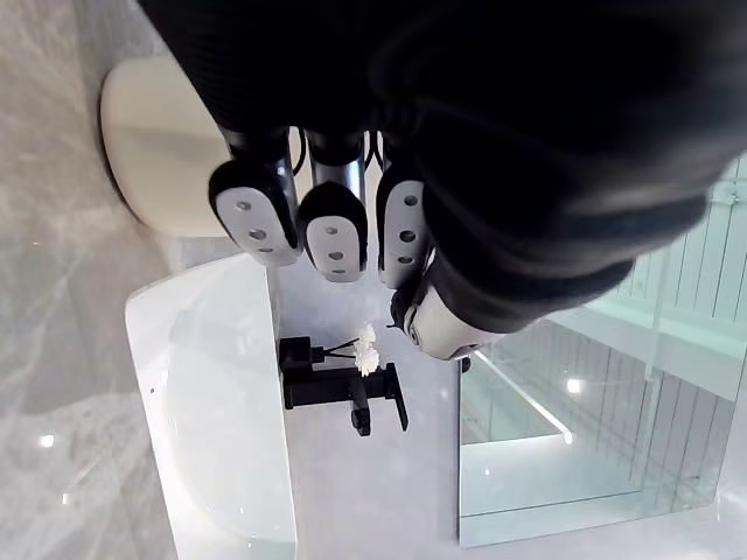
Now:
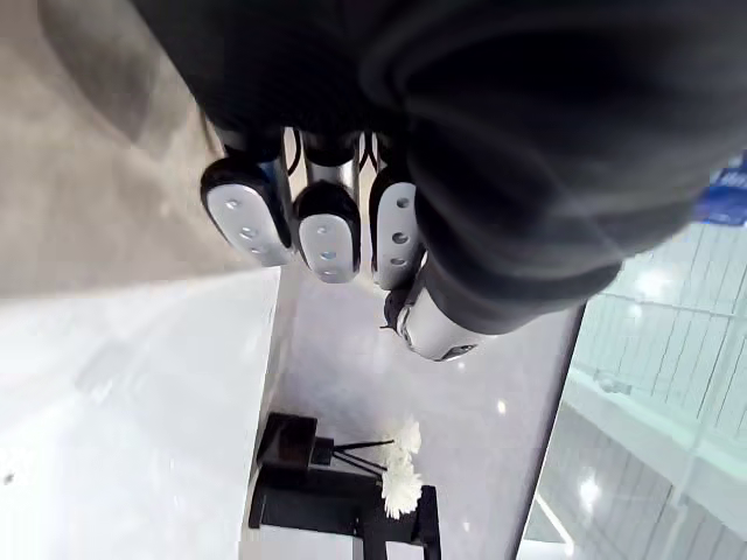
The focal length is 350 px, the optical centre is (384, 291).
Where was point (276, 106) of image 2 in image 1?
on the gripper
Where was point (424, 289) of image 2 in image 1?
on the gripper
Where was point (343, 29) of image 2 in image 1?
on the gripper
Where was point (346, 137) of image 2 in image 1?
on the gripper
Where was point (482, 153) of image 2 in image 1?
on the gripper
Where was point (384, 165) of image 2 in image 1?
on the gripper
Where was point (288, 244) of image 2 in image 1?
on the gripper
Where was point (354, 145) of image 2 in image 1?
on the gripper
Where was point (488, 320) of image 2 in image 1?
on the gripper
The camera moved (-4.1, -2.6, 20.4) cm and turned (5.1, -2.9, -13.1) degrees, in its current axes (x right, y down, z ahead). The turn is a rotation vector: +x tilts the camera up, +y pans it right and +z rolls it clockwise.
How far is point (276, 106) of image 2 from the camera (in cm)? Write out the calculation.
In image 1: it moves with the camera, so can't triangulate
Depth ~ 7.2 cm
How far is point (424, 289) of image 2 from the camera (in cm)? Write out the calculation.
In image 1: it moves with the camera, so can't triangulate
Depth ~ 10.0 cm
